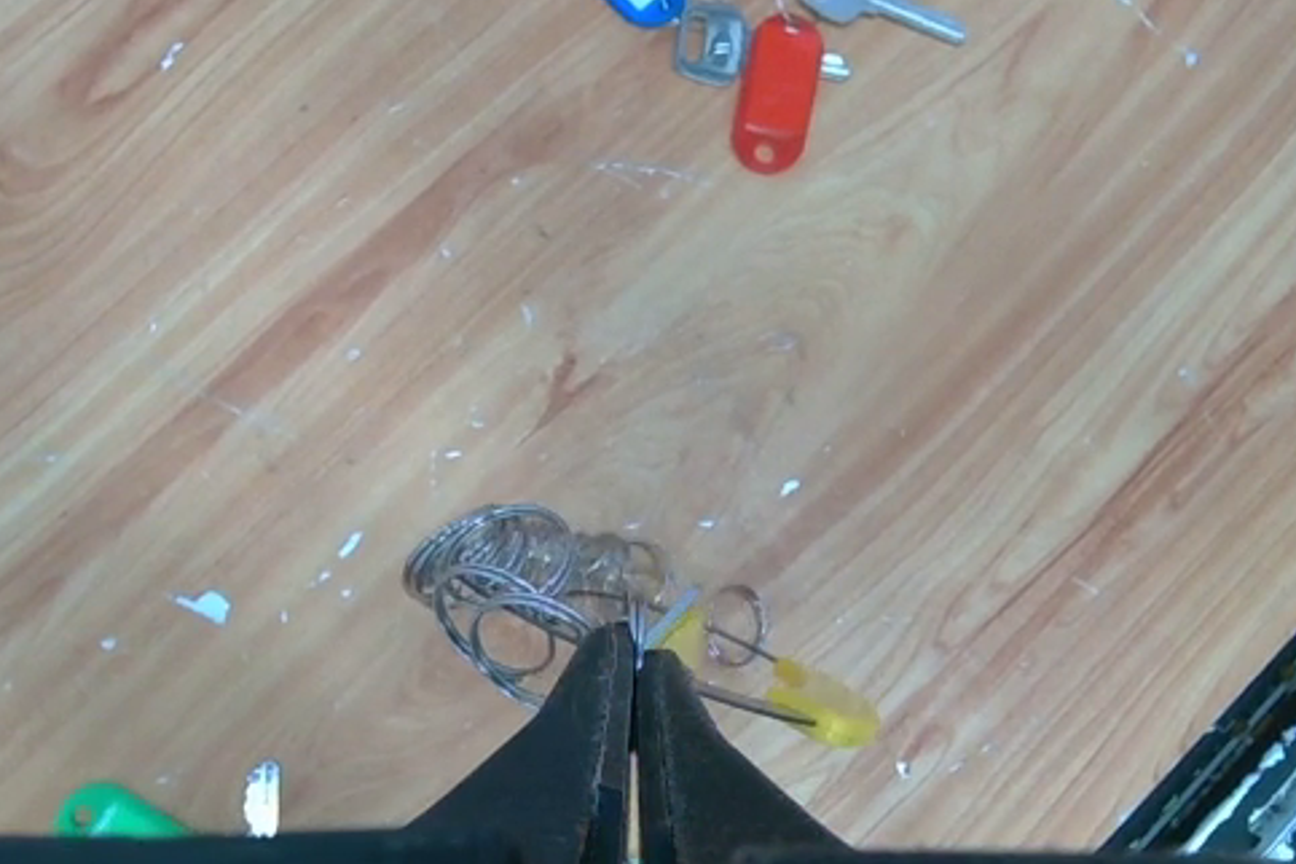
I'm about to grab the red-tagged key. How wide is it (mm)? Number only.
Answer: 21
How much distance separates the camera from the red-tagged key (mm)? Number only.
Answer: 309
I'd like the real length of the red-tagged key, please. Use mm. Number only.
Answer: 47
